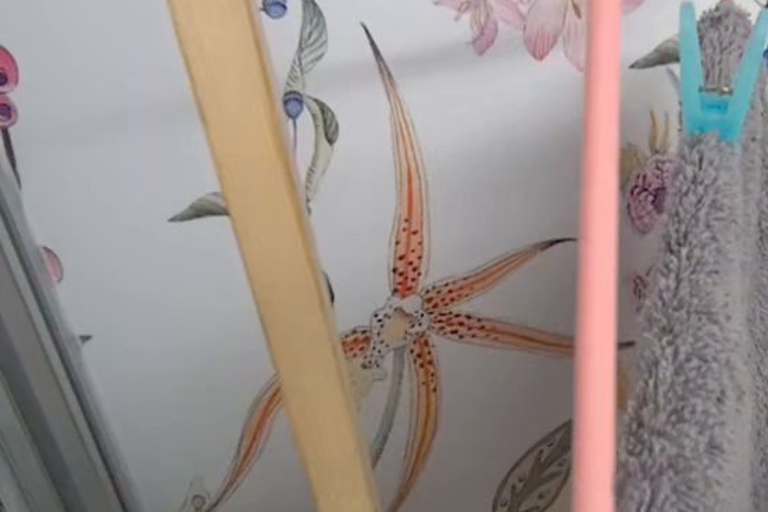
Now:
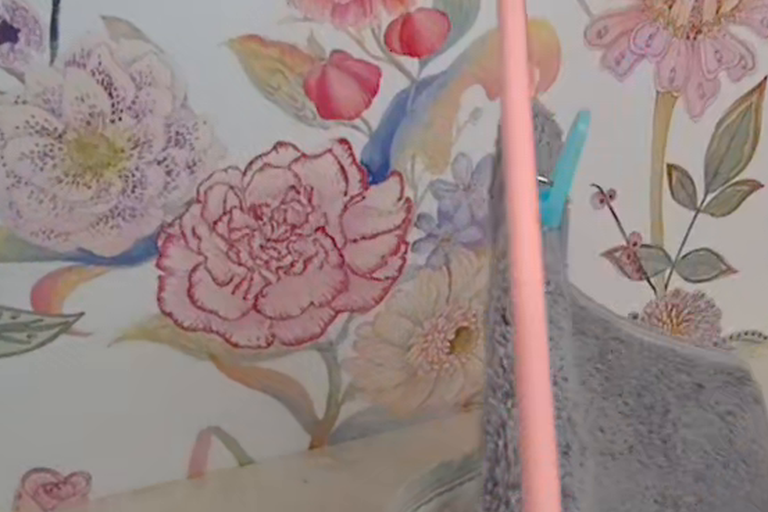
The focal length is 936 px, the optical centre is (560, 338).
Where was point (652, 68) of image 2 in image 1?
out of view
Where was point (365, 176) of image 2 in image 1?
out of view
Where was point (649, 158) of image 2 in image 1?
out of view
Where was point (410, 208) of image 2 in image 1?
out of view
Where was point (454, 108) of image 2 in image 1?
out of view
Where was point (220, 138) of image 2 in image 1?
out of view
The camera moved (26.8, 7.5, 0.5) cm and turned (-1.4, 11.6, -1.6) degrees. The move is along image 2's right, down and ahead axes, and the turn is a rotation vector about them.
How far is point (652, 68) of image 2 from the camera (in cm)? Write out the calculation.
Same point in image 1: out of view, so can't triangulate
Depth by eye: about 62.3 cm
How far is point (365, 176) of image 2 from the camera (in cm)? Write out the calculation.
Same point in image 1: out of view, so can't triangulate
Depth by eye: about 58.0 cm
